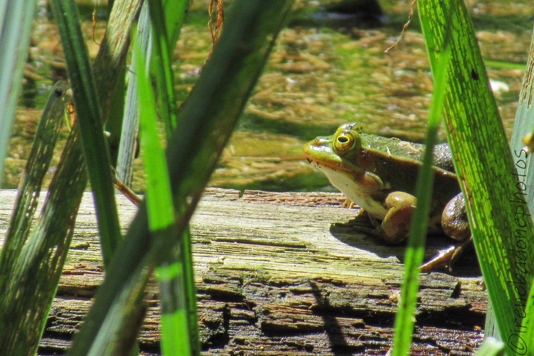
How far is the green frog at x=392, y=183 to the blade of grass in shadow at x=132, y=104?
(A) 9 inches
(B) 20 inches
(C) 2 inches
(D) 4 inches
Answer:
(D) 4 inches
Confirm or deny: the green frog at x=392, y=183 is wider than 3 inches.
(A) Yes
(B) No
Answer:
(B) No
I need the length of the green frog at x=392, y=183.
(A) 1 inch
(B) 3 inches
Answer:
(B) 3 inches
